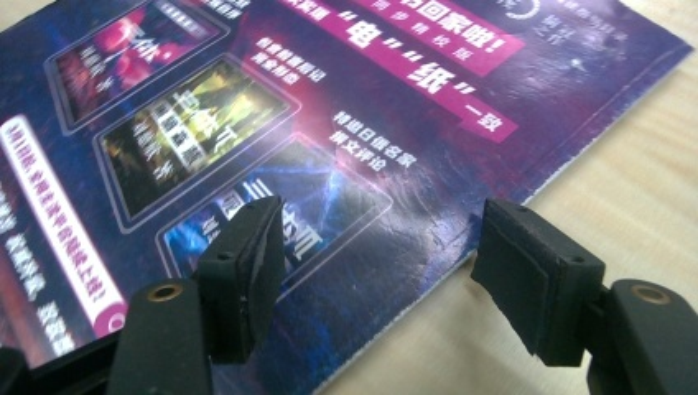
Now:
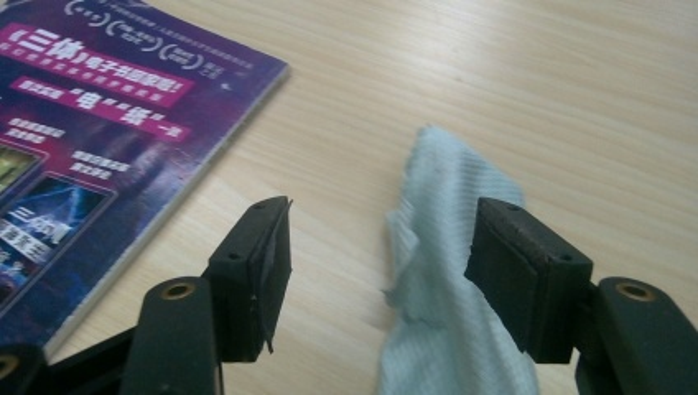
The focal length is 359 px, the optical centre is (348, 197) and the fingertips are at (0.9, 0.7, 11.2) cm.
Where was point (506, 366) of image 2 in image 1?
out of view
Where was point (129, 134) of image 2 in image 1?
[418, 105]
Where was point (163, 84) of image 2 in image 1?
[475, 35]
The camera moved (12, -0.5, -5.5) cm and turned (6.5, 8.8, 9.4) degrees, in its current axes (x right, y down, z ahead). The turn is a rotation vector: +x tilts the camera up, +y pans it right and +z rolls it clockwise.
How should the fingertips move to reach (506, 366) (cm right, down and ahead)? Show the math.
Same point in image 1: out of view, so can't triangulate
Depth ≈ 14.0 cm
Right of the camera = (x - centre x) × depth / focal length = (506 - 348) × 14.0 / 359 = 6.2 cm
Down from the camera = (y - centre y) × depth / focal length = (366 - 197) × 14.0 / 359 = 6.6 cm
From the fingertips = (right, down, depth) - fingertips = (6.2, 6.6, 14.0) - (0.9, 0.7, 11.2) = (5.3, 5.9, 2.8) cm
Between the fingers? no
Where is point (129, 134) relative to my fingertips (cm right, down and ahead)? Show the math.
Same point in image 1: (418, 105)
Lens distortion: small
With the camera's turn undone = (418, 105) rotated by (-6.5, -8.8, -9.4) degrees = (349, 143)
Parallax in x = 349 - 129 = 220 px
Pixels from centre = 349 - 348 = 1 px
Depth = (focal length × move right - pixels from centre × move ahead) / parallax = (359 × 12 - 1 × (-5.5)) / 220 = (4308 - (-5.5)) / 220 = 4313.5 / 220 = 19.6 cm
Right of the camera ≈ -12.1 cm
Down from the camera ≈ -3.5 cm
From the fingertips = (right, down, depth) - fingertips = (-12.1, -3.5, 19.6) - (0.9, 0.7, 11.2) = (-13.0, -4.2, 8.4) cm
Between the fingers? no
